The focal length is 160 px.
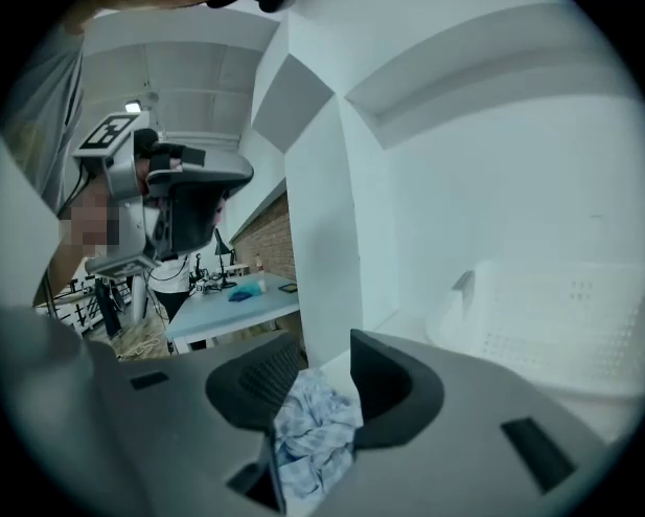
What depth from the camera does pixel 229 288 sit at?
110.6 cm

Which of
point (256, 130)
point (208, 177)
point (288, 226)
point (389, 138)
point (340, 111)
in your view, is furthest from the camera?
point (288, 226)

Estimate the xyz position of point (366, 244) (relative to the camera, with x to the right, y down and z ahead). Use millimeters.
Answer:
(112, -36, 393)

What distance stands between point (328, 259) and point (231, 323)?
0.496 meters

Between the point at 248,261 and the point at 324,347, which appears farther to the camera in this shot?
the point at 248,261

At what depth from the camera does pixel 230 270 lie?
3014mm

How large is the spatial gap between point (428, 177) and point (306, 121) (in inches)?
18.17

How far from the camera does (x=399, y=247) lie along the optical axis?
469mm

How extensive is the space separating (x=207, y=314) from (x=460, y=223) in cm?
102.7

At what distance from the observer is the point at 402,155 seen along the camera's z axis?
399 mm

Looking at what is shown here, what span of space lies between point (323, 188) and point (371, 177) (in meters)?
0.147

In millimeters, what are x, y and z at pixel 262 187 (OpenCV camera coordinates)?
(-478, -565, 1155)

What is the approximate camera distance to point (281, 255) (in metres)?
1.332

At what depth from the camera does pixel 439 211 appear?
1.159ft

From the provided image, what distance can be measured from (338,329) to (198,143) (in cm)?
313.3

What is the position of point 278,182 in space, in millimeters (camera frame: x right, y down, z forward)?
(-271, -468, 897)

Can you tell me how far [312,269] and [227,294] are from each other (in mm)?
724

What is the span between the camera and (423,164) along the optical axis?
35.7cm

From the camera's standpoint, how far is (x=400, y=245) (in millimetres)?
465

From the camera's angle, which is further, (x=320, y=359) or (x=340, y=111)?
(x=320, y=359)

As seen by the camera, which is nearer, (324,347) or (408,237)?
(408,237)

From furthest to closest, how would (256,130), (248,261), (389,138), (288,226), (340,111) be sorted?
(248,261) → (288,226) → (256,130) → (389,138) → (340,111)

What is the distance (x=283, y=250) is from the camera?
1270mm
